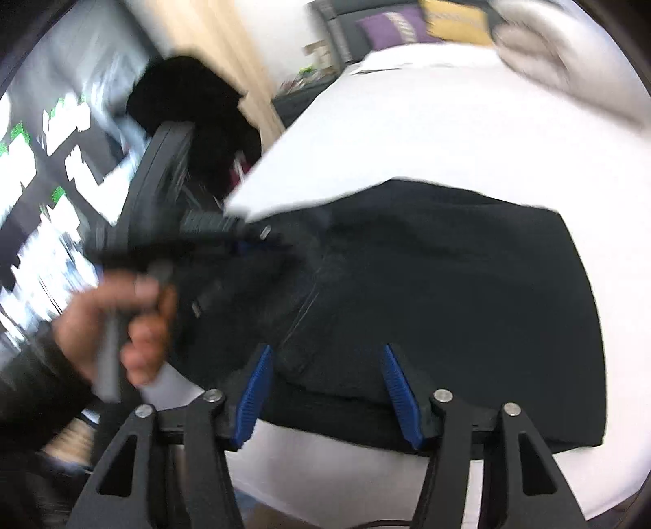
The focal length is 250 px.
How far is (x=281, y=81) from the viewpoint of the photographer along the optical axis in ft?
5.191

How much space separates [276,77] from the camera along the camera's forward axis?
1550 mm

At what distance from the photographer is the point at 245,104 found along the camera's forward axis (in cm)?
136.3

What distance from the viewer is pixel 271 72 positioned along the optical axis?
1505 millimetres

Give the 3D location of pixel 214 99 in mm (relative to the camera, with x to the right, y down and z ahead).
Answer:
(-592, -975, 995)

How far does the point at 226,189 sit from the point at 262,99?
80.4 centimetres

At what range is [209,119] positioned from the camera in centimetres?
105.3

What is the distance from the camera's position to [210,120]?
1061 millimetres

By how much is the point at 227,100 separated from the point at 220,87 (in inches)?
3.65

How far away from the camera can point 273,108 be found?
5.223 feet

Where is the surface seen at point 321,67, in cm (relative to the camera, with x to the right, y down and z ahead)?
(-1.9, -158.6, 136.7)

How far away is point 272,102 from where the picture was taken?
149.3cm

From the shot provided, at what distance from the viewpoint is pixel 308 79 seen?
1.390 m

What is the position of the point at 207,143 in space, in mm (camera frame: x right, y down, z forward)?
(-647, -758, 1136)
